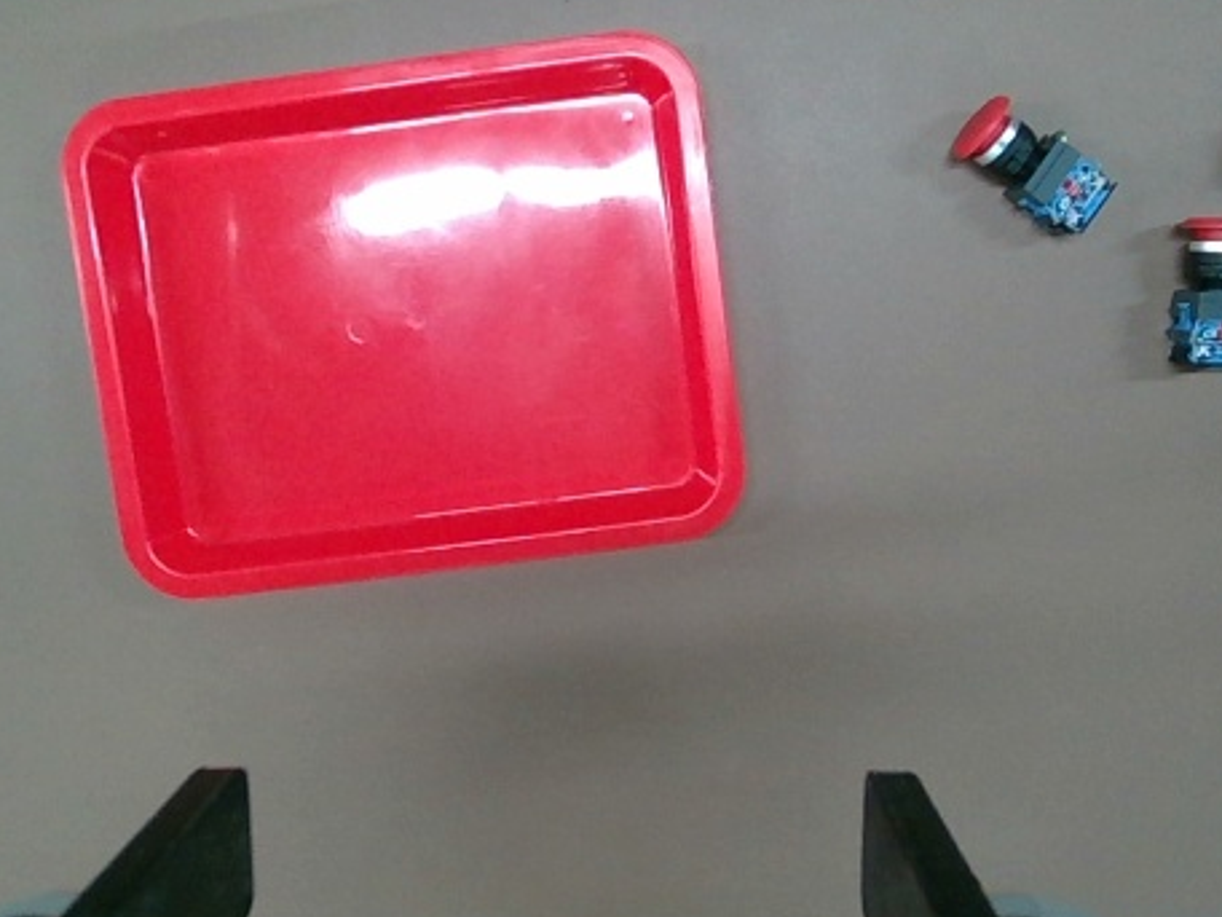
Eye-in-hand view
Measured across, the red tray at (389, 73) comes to 33.1 centimeters.
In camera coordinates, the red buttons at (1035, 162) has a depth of 53.4 centimeters.
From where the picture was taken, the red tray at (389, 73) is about 52.7 centimeters away.
